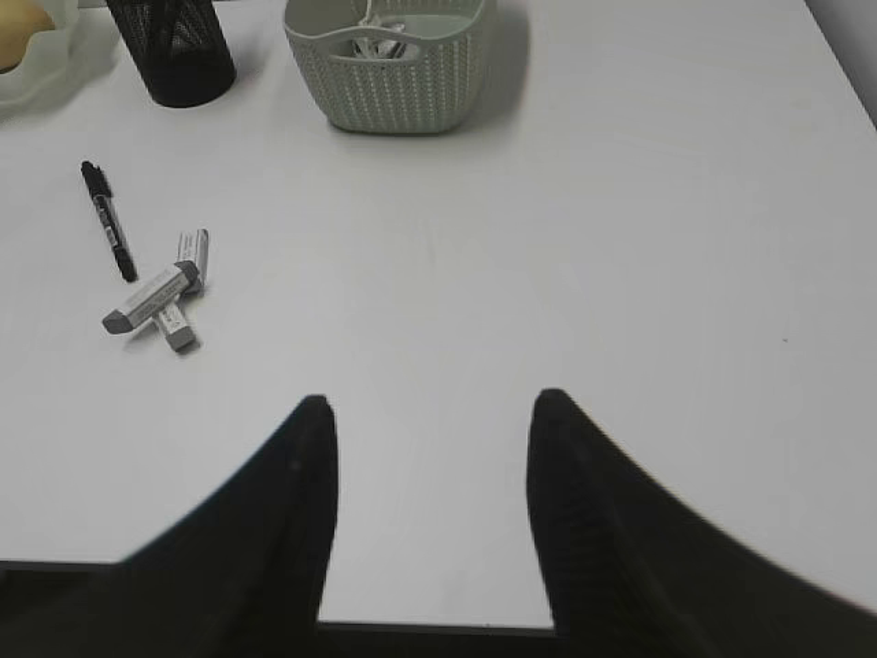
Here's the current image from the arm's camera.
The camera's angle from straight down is 36 degrees.
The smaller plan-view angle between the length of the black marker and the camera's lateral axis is 59 degrees.
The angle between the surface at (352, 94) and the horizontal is 83 degrees.
